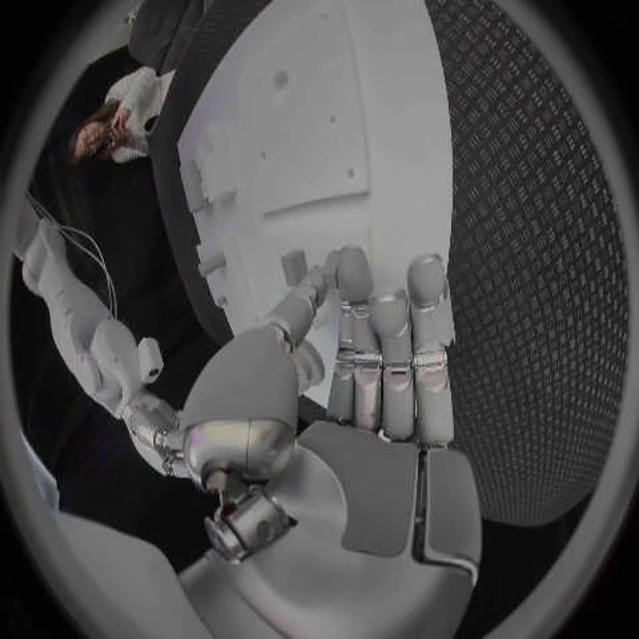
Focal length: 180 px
### What's the camera's distance to the surface at (240, 252), in inches? Return JSON.
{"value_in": 8.4}

### Compute the norm of the vector from the surface at (207, 214) to the surface at (240, 252). Use inches. Return JSON.
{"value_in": 4.0}

### How much distance separates the camera from the surface at (264, 149), in inches? Return JSON.
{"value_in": 4.8}

### Would the surface at (378, 242) be farther from the viewpoint than the surface at (207, 214)? Return JSON.
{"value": false}

### If I'm looking through this camera, how far away is the surface at (376, 171), in inches? Return JSON.
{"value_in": 3.7}

### i need the depth for the surface at (340, 153)
Use inches. Return JSON.
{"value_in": 3.7}

### From where this photo was taken, how far away is the surface at (272, 144), in inches? Return JSON.
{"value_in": 4.6}

### What distance is there between the surface at (378, 242) and the surface at (264, 149), in inches? Return JSON.
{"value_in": 4.5}

